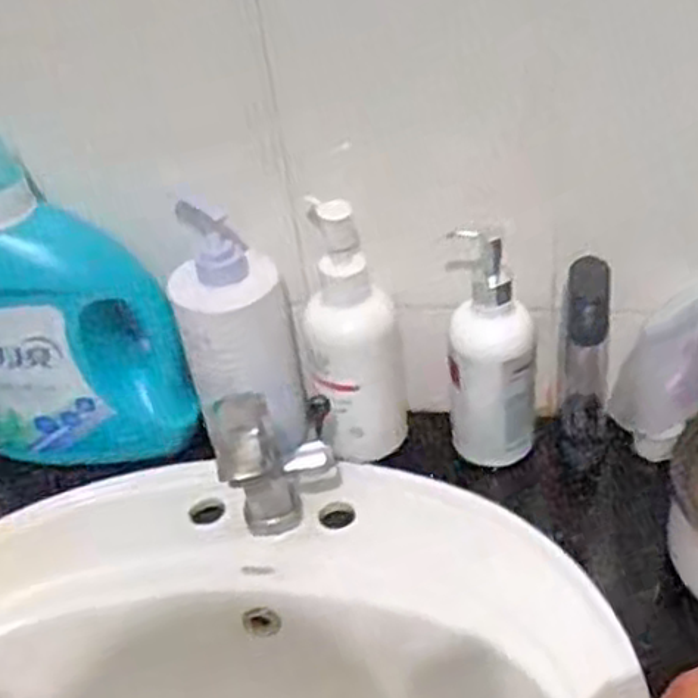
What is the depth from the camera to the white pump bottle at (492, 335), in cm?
75.8
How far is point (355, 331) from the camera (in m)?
0.717
